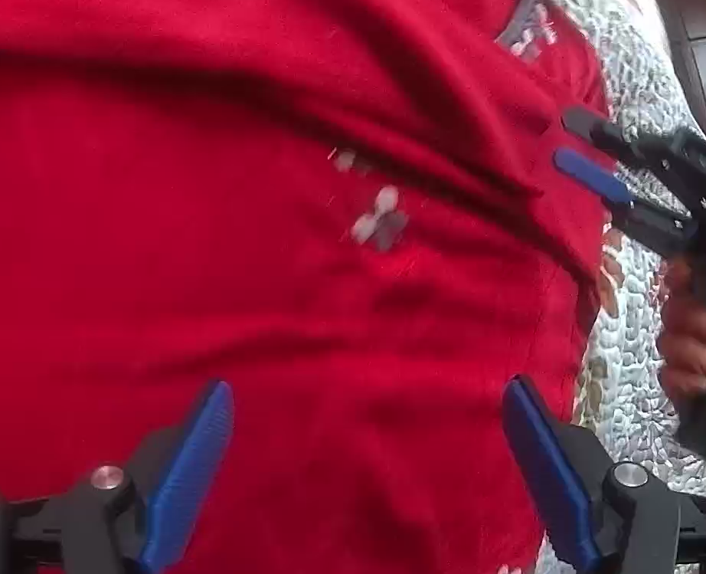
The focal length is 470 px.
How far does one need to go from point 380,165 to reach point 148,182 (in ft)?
0.376

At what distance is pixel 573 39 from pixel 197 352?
34.8 centimetres

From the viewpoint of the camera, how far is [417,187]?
243 mm

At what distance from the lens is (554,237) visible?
1.007 ft

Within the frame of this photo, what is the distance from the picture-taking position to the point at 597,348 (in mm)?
368

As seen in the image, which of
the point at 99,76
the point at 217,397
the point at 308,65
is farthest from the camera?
the point at 308,65

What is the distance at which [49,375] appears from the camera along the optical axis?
0.478 feet

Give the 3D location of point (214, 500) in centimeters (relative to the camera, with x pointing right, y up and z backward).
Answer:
(-5.9, -9.1, -18.0)

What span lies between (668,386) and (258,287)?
24.0cm

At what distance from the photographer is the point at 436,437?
0.243 m

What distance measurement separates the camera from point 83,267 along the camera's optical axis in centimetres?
15.5

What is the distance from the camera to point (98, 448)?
154mm

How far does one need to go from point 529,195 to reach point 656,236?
9.7cm

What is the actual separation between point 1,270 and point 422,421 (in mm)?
207

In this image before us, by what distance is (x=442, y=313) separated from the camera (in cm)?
25.1

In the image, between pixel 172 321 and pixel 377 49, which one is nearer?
pixel 172 321

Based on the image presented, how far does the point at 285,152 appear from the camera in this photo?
20.1 centimetres

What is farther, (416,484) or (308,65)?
(416,484)

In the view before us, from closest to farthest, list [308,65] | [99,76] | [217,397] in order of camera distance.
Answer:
1. [217,397]
2. [99,76]
3. [308,65]

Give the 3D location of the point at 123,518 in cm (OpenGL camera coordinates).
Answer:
(-4.2, -4.2, -7.1)

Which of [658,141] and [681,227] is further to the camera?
[681,227]

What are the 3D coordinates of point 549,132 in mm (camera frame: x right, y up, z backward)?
(138, 108, -297)

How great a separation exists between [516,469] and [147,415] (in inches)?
9.34
